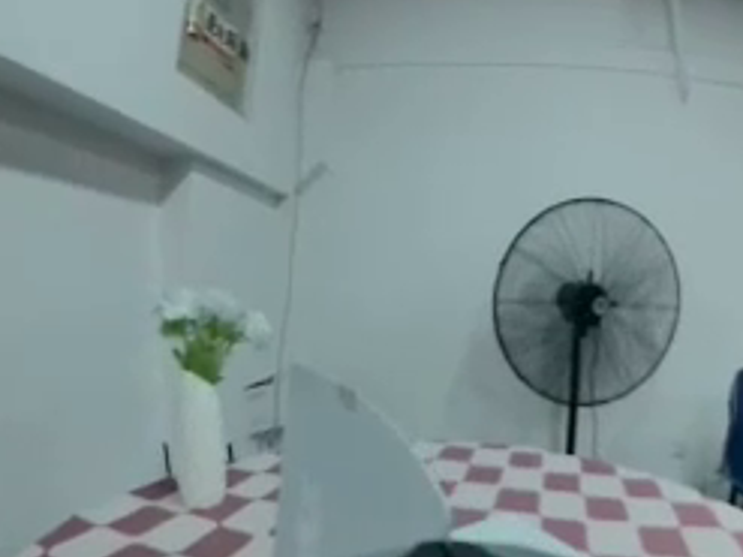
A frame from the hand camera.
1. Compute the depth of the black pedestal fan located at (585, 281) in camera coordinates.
63.0 inches
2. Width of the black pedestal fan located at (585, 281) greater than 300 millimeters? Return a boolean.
True
